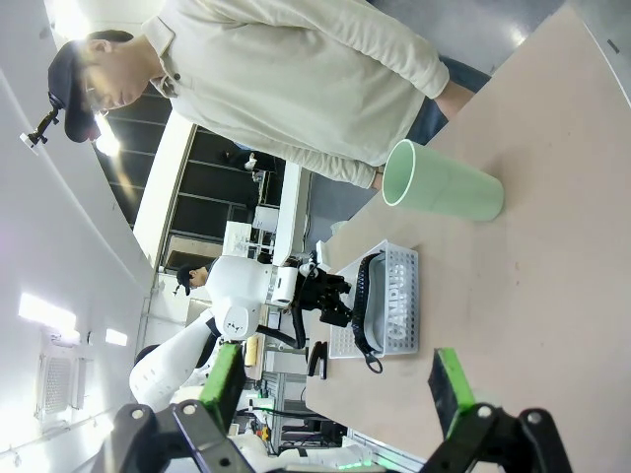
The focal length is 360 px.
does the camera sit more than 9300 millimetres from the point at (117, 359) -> No
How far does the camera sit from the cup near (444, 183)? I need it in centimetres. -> 42 centimetres
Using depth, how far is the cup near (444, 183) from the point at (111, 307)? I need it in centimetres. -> 426 centimetres
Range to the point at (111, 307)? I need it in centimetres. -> 370 centimetres
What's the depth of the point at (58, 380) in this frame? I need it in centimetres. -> 230 centimetres
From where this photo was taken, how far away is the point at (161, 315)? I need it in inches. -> 203 inches
